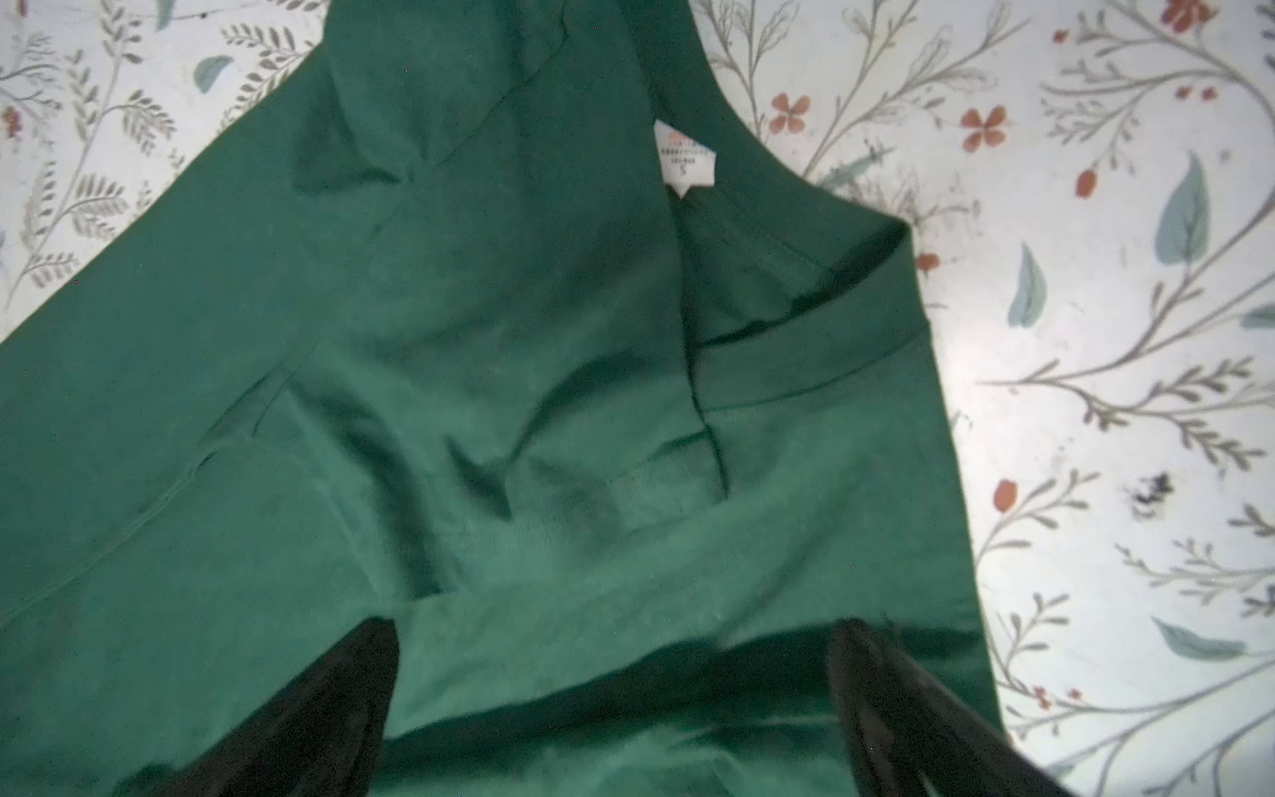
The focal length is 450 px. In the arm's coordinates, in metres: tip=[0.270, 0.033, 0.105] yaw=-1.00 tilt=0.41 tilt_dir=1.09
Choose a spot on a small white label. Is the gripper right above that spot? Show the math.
Small white label: at (686, 155)
Going straight down, the gripper lands at: (655, 498)
Offset right in the image ≈ 0.012 m
Offset up in the image ≈ 0.120 m
Image right, in the arm's axes = (cos(yaw), sin(yaw)) = (cos(-1.00), sin(-1.00)) = (0.540, -0.841)
Image up, in the arm's axes = (-sin(yaw), cos(yaw)) = (0.841, 0.540)
Move = offset right · image right + offset up · image up = 0.012 · (0.540, -0.841) + 0.120 · (0.841, 0.540) = (0.107, 0.055) m
New position = tip + move = (0.270, 0.033) + (0.107, 0.055) = (0.377, 0.088) m
Distance to move = √(0.107² + 0.055²) = 0.120 m
Lined up (within 0.02 m)? 0.120 ≥ 0.02, so no
